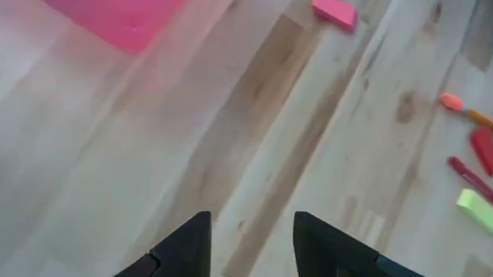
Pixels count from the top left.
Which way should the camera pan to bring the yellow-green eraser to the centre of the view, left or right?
Right.
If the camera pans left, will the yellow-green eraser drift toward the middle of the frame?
No.
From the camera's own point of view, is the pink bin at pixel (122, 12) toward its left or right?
Left.
